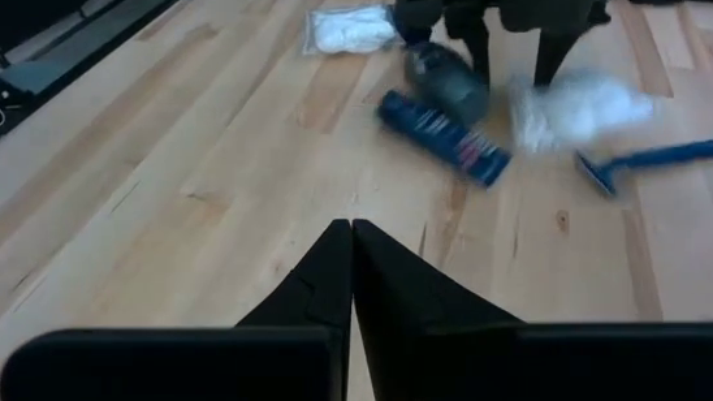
Operator: If a robot sorting these two by position mixed up its rule and ordered them right-to-left instead of left-to-right, which comes first, the white packet at pixel (348, 29) or the dark blue tube at pixel (457, 145)?
Robot: the dark blue tube
Operator: If a robot mixed up left and right and fetched what it thought was the left one of the white packet at pixel (348, 29) and the dark blue tube at pixel (457, 145) in this image, which would it bring, the white packet at pixel (348, 29) or the dark blue tube at pixel (457, 145)?
Robot: the dark blue tube
